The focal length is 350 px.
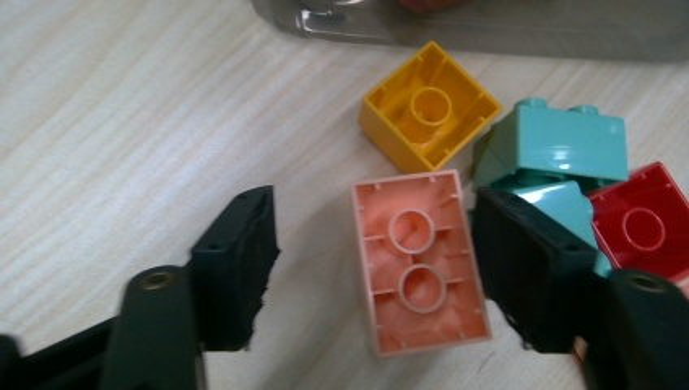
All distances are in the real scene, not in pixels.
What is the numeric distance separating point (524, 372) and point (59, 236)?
16.1 centimetres

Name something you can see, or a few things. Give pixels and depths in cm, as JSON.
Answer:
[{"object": "yellow brick", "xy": [431, 104], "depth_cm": 11.5}, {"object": "tabletop", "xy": [122, 122], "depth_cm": 12.6}, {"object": "red brick", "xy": [647, 226], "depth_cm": 10.7}, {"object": "teal brick", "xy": [561, 147], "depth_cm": 9.8}, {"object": "pink brick", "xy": [418, 264], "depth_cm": 10.0}]

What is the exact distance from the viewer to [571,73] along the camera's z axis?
13.9cm

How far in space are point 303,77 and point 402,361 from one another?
0.11 meters

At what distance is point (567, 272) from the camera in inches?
2.46

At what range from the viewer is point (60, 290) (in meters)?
0.11

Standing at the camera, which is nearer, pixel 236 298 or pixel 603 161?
pixel 236 298

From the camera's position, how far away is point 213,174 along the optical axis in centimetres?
12.4

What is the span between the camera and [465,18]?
0.14 meters

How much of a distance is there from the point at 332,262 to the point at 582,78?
122 millimetres

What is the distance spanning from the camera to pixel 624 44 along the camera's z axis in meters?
0.14

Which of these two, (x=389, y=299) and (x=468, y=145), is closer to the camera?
(x=389, y=299)

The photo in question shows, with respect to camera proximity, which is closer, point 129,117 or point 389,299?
point 389,299

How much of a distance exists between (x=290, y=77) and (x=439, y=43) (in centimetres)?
5.8

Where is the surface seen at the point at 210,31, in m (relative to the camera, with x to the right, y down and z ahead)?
(-0.052, -0.063, 0.136)

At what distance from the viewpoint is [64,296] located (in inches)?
4.45

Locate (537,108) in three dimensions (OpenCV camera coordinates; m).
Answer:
(0.055, -0.025, 0.101)

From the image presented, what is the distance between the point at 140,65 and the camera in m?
0.13
